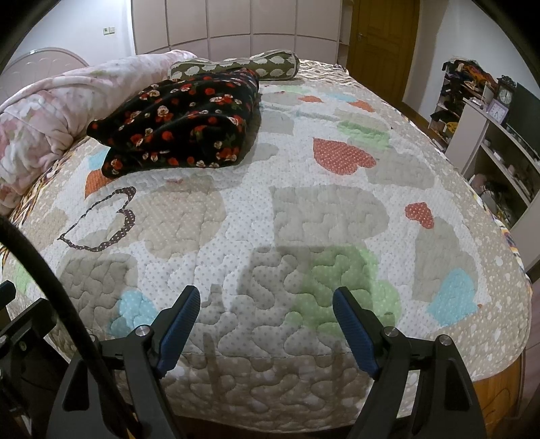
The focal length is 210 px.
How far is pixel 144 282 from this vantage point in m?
0.144

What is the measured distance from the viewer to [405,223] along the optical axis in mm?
184

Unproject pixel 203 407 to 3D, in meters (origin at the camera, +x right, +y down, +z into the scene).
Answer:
(-0.042, 0.116, 0.098)

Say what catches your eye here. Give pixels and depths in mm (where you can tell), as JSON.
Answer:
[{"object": "heart-patterned quilted bed", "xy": [303, 210], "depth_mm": 192}, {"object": "olive shell-print bolster", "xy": [236, 66]}]

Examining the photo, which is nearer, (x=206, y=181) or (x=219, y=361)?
(x=219, y=361)

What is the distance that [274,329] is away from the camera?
0.132 metres

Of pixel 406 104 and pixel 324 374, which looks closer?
pixel 324 374

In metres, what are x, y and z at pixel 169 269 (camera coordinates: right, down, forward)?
(-0.077, 0.029, 0.152)

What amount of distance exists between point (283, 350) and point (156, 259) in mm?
123

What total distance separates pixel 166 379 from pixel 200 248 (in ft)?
0.352

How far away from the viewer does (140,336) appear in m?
0.064

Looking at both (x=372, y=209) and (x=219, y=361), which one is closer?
(x=219, y=361)

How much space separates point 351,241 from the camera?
172mm

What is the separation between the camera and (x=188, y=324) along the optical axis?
0.305 feet

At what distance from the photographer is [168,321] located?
7.7 cm

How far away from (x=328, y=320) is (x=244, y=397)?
0.264 feet

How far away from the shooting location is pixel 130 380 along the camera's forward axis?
0.138 feet

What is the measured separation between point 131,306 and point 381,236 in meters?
0.225
